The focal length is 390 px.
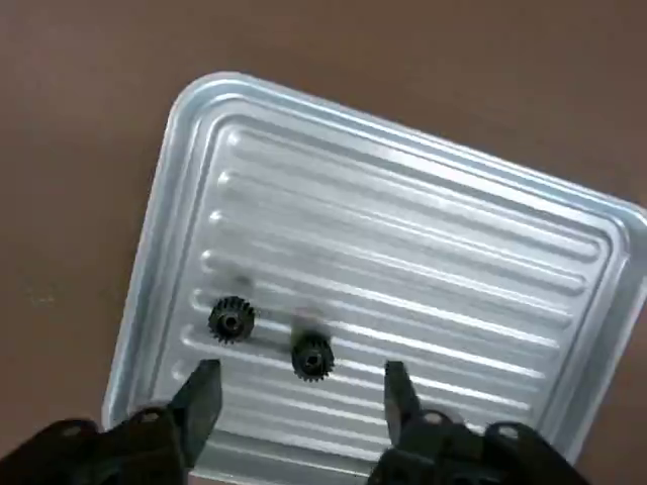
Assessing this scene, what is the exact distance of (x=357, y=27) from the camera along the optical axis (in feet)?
0.603

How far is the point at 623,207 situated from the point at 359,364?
15.9 centimetres

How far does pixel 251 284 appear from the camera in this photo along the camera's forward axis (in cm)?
19.7

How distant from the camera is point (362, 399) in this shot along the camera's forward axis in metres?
0.213

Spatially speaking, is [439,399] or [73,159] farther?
[439,399]

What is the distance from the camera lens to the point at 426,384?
8.46 inches

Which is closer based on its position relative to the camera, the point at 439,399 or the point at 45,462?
the point at 45,462

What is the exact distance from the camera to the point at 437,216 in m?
0.199

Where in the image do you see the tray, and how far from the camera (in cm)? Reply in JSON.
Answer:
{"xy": [425, 253], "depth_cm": 20.2}

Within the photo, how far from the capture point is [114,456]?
87mm

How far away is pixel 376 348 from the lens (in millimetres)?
209

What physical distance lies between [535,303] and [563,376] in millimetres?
49

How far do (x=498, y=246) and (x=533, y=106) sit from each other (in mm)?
72

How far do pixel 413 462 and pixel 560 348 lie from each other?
0.592ft

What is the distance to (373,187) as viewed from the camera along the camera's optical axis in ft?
0.636

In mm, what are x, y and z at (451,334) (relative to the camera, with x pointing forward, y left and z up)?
(211, -68, -47)

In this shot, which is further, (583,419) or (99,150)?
(583,419)

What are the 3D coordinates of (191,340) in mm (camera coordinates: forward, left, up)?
(198, 68, -47)
